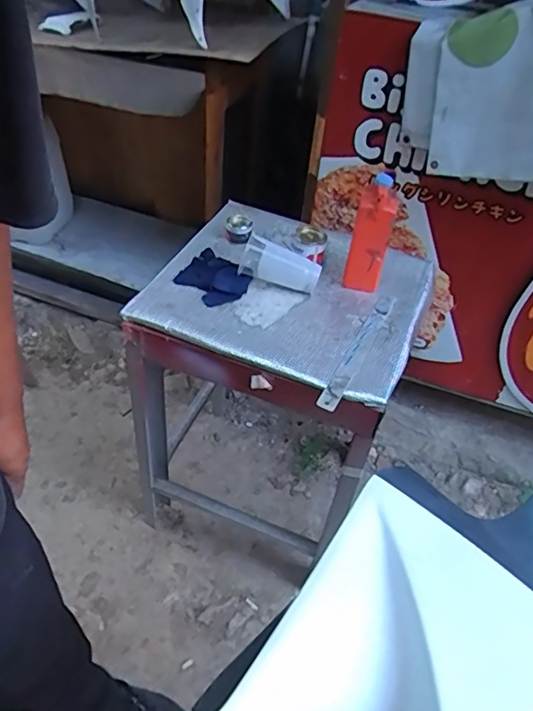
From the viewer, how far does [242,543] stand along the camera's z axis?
1.478 metres

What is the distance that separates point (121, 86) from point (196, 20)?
0.294 metres

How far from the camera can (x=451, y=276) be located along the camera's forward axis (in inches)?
56.39

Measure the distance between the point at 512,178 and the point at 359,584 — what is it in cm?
89.3

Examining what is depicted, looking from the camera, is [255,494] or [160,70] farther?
[255,494]

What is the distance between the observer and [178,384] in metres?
1.834

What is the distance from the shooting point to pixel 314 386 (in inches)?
36.22

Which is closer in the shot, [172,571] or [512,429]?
[172,571]

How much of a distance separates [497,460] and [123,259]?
1424 mm

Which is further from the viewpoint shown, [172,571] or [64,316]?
[64,316]

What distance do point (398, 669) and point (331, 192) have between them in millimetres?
1126

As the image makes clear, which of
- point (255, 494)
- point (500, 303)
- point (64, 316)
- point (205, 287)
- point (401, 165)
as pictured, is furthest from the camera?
point (64, 316)

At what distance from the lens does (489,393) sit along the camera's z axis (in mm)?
1547

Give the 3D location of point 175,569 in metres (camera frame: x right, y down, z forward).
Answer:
(-0.230, 0.540, 1.389)

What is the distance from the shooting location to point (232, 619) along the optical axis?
1.321 meters

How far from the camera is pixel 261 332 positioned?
1003 millimetres

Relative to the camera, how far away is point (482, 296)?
55.84 inches

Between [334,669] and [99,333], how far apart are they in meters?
1.627

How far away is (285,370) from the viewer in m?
0.943

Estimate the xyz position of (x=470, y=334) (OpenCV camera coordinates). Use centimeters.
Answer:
(55.3, -5.7, 149.0)

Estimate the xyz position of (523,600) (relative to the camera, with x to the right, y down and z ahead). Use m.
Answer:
(0.254, 0.242, 0.543)

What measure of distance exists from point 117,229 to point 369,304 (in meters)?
1.346

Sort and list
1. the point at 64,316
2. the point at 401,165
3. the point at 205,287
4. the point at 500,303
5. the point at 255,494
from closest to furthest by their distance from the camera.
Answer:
the point at 205,287, the point at 401,165, the point at 500,303, the point at 255,494, the point at 64,316
